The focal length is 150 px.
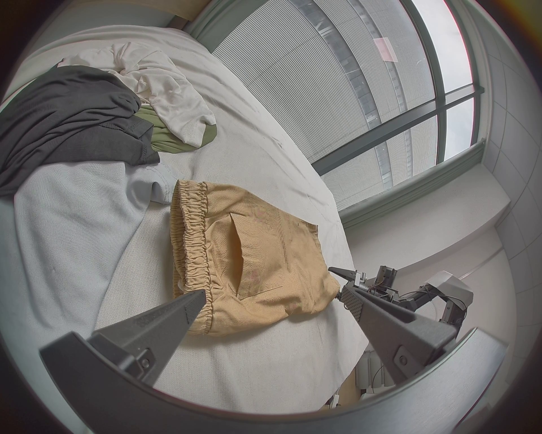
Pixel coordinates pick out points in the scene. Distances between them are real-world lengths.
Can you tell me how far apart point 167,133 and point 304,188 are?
0.581m

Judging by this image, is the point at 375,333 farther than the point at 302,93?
No

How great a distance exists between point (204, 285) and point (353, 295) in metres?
0.124

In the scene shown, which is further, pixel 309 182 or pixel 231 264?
pixel 309 182

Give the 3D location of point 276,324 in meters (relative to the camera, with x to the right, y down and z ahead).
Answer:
(0.010, 0.192, 0.226)

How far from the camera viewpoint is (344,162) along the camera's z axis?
1275 millimetres

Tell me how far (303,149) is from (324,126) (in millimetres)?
286

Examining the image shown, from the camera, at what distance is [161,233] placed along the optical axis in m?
0.150

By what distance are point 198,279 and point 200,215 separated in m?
0.065

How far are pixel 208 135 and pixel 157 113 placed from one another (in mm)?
112

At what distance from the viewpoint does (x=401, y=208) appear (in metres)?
1.556

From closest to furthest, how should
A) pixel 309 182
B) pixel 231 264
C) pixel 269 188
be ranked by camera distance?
1. pixel 231 264
2. pixel 269 188
3. pixel 309 182

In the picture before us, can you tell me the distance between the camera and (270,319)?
0.597 ft

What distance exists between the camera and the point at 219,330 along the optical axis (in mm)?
118

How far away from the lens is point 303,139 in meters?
1.215

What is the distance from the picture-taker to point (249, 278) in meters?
0.181

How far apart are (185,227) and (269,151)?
1.540ft

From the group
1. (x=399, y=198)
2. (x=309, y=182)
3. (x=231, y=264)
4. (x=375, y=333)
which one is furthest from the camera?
(x=399, y=198)

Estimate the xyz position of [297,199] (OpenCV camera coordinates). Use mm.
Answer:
(100, -68, 540)

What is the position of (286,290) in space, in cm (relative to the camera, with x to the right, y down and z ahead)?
(2.8, 13.2, 24.9)

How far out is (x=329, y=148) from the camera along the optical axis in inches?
50.68

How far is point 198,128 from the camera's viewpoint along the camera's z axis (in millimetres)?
235

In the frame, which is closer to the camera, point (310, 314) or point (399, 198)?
point (310, 314)
